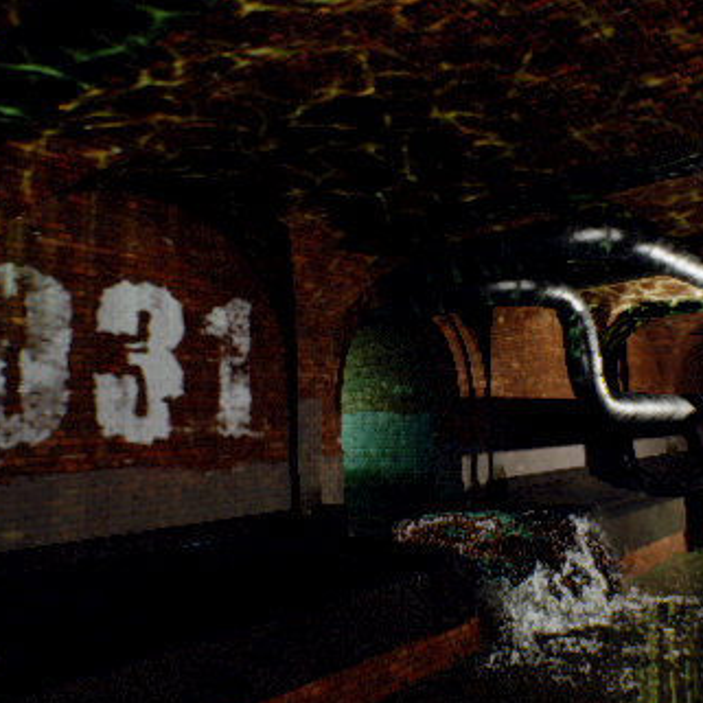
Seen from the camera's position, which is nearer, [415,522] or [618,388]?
[415,522]

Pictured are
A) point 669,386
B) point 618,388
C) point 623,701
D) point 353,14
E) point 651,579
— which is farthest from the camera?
point 669,386

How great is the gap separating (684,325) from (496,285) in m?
11.4

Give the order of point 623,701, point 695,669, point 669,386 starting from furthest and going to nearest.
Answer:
point 669,386, point 695,669, point 623,701

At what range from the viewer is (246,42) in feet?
16.8

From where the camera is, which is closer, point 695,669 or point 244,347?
point 244,347

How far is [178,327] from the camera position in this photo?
9.19m

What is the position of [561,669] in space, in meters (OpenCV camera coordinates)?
(3.36, 5.01, 10.96)

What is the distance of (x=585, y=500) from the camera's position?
14.4 meters

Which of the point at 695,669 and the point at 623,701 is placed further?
the point at 695,669

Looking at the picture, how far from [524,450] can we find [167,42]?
39.1 feet

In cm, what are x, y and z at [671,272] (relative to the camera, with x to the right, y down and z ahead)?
(509, -125, 1058)

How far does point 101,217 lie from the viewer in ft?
28.2

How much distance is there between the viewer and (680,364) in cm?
2256

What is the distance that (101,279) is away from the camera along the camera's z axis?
853 cm

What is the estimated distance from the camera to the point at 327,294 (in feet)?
33.7

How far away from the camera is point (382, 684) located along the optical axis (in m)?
8.00

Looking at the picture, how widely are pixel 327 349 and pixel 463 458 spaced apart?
4.27 meters

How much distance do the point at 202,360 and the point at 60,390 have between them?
183 cm

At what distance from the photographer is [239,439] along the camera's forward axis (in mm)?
9701

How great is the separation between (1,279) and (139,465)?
8.40 feet

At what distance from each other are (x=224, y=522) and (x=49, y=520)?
84.4 inches

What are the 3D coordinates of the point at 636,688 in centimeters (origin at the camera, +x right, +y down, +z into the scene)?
(529, 622, 1266)
